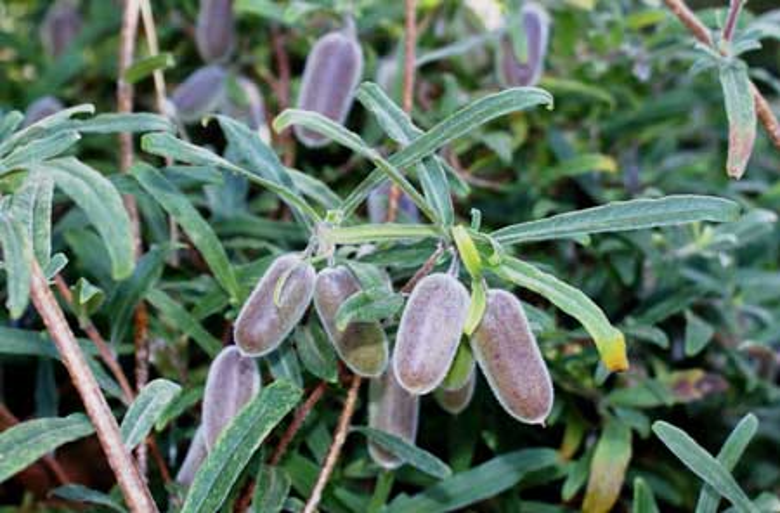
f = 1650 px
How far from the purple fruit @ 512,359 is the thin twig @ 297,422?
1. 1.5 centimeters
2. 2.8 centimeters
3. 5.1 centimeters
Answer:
3.
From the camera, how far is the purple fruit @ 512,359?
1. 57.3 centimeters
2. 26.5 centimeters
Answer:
2.
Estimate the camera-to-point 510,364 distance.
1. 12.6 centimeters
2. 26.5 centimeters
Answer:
2.
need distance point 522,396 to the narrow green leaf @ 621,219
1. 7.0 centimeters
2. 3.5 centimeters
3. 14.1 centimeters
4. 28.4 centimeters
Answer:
2.
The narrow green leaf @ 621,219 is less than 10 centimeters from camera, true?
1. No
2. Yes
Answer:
1.
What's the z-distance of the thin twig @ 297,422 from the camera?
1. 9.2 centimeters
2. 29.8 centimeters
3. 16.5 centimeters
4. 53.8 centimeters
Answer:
2.
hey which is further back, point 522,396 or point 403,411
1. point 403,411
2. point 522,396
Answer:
1.
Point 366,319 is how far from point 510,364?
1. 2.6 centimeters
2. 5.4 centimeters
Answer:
1.
